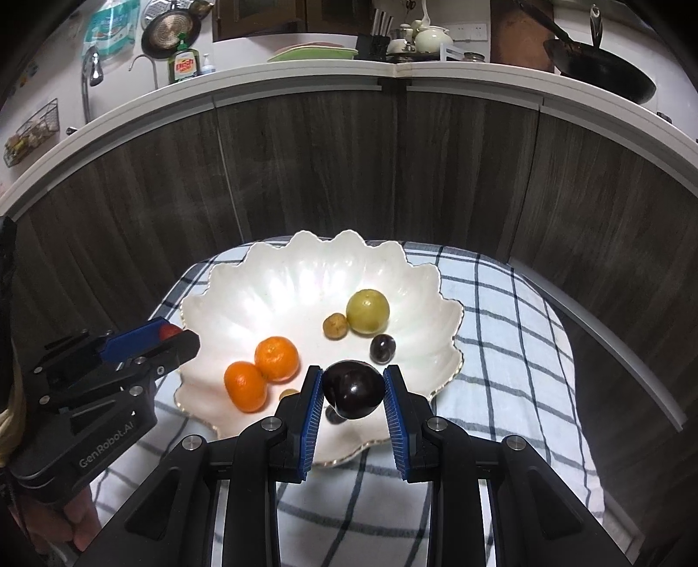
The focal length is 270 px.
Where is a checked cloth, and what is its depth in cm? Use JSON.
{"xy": [354, 512], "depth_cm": 16.4}
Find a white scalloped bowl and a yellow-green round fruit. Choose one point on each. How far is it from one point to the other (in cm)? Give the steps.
White scalloped bowl: pixel (284, 290), depth ~ 33.6 cm
Yellow-green round fruit: pixel (367, 308), depth ~ 27.2 cm
Gap across the image ~ 10.3 cm
Depth gap = 33.6 - 27.2 = 6.4 cm
Distance = sqrt(gap across the image**2 + depth gap**2) = sqrt(10.3**2 + 6.4**2) = 12.1 cm
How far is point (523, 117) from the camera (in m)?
0.317
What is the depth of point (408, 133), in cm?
57.1
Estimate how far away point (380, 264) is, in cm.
32.2
